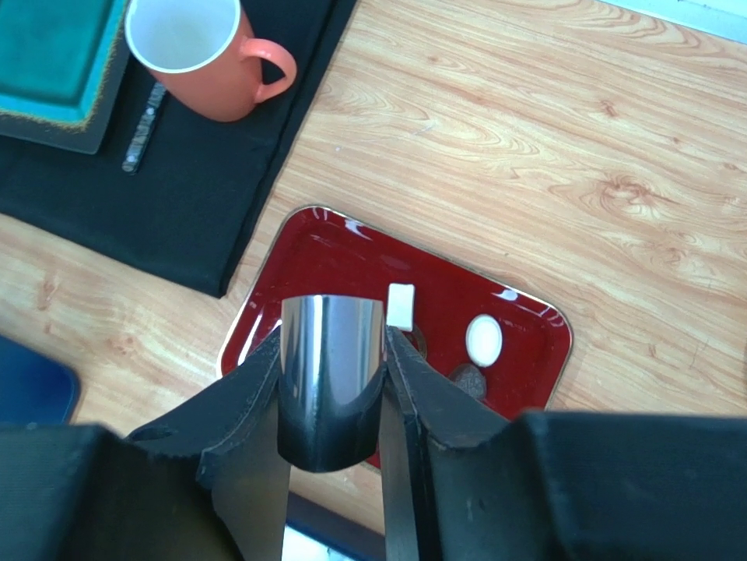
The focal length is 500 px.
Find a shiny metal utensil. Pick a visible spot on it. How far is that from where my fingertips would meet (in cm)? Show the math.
Where the fingertips would meet: pixel (332, 336), depth: about 14.9 cm
Shiny metal utensil: pixel (331, 324), depth: about 10.7 cm
Ahead = object depth - fingertip depth = 10.7 - 14.9 = -4.2 cm
Right of the fingertips: about 0.0 cm
Down from the fingertips: about -0.7 cm
Straight-line distance = sqrt(ahead^2 + right^2 + down^2) = sqrt((-4.2)^2 + 0.0^2 + (-0.7)^2) = 4.3 cm
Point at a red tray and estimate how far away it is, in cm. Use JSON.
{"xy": [331, 255], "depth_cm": 41.2}
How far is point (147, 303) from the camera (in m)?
0.43
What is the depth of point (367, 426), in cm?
10.8
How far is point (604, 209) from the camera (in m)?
0.39
